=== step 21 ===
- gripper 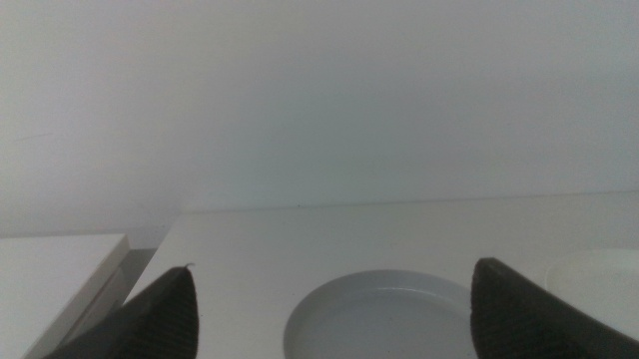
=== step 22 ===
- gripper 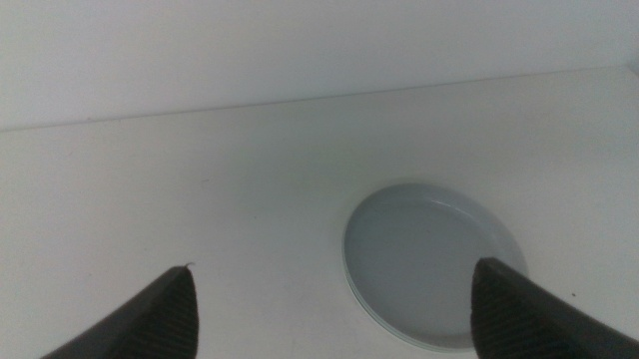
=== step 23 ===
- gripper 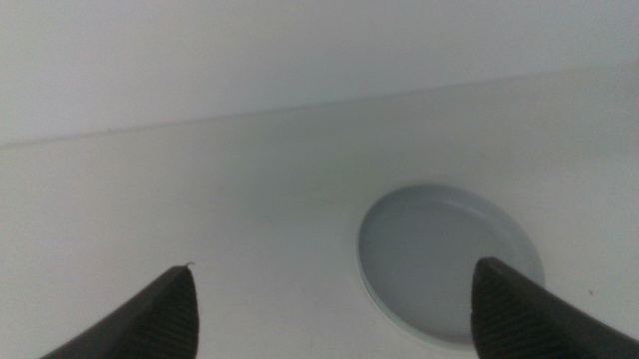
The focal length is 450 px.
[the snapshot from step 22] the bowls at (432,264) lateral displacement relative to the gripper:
0.117 metres to the right
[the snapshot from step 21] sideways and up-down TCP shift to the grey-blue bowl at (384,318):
0.057 metres to the right, 0.199 metres down
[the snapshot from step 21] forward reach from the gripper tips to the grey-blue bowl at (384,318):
0.247 metres
